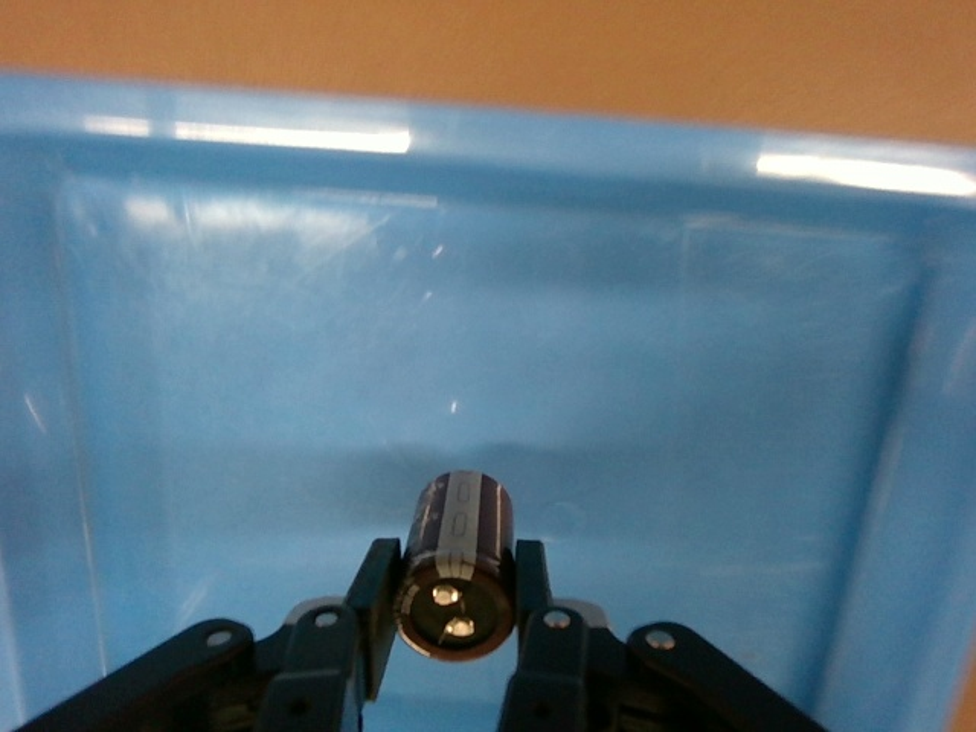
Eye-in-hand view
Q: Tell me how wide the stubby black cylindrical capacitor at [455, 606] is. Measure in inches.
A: about 1.0 in
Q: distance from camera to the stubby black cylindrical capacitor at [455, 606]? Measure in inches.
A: about 5.3 in
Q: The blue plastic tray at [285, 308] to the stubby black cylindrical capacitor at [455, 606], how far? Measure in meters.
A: about 0.110 m
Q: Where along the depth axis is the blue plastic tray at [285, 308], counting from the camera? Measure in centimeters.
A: about 19.1 cm
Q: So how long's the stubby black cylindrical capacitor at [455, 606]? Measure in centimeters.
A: about 5.0 cm
